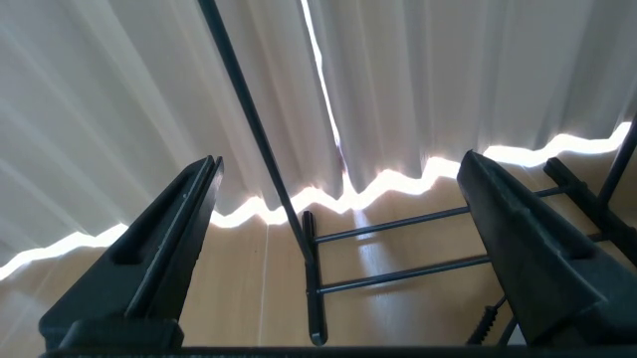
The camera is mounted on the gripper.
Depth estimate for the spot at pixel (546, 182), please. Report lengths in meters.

About 0.965 meters from the camera.

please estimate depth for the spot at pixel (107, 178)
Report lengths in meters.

The depth is 1.066 meters.

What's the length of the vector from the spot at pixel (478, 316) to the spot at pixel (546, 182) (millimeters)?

That's roughly 488 millimeters.

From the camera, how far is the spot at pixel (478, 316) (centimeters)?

Its depth is about 75.2 centimeters.

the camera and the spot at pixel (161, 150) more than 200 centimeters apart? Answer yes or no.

No.

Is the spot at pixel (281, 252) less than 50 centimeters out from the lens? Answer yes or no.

No.

